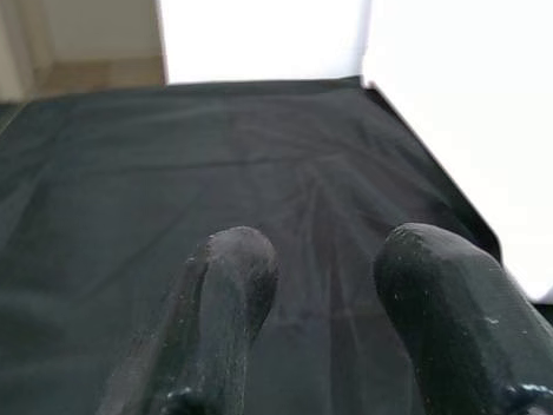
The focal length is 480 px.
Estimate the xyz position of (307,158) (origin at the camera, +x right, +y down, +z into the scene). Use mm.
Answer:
(28, -45, 439)

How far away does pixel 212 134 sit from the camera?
480 millimetres

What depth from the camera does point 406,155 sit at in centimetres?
44.9

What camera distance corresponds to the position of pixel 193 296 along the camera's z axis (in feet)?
0.229

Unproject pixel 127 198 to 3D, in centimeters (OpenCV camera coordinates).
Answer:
(-11.5, -0.7, 37.5)

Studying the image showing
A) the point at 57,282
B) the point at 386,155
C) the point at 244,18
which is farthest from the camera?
the point at 244,18

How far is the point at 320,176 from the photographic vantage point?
1.348 feet

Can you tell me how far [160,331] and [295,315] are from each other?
0.677 ft

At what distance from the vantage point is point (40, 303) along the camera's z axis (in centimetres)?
26.8

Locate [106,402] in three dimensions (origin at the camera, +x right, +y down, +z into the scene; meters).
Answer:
(-0.022, 0.026, 0.062)

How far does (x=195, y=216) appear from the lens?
1.161 ft

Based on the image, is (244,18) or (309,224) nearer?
(309,224)

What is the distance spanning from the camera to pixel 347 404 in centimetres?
21.3

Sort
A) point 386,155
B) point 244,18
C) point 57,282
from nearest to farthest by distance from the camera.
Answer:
1. point 57,282
2. point 386,155
3. point 244,18

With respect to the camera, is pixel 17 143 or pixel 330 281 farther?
pixel 17 143

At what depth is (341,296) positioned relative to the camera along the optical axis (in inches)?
10.98

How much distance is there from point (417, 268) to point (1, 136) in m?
0.501

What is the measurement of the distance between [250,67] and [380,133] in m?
0.281

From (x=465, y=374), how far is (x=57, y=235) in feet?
1.059

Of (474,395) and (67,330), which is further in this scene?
(67,330)

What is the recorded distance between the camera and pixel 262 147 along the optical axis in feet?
1.496

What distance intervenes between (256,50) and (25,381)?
1.854 ft

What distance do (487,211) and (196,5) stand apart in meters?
0.497
